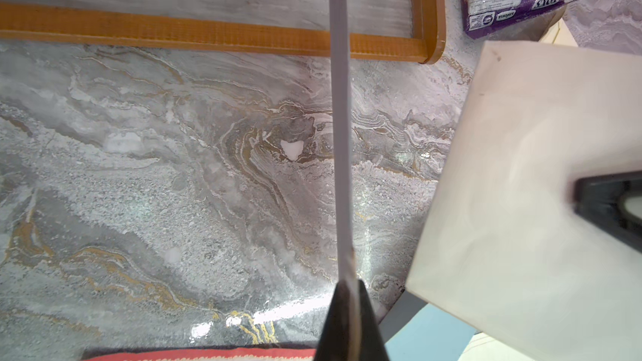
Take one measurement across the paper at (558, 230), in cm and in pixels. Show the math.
Physical size ≈ 12.9 cm
Edge pixels: (537, 359), (590, 50)
Size in pixels = √((590 − 537)² + (359 − 50)²) = 314 px
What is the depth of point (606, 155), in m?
0.107
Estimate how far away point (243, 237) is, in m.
0.225
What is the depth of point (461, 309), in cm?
11.5
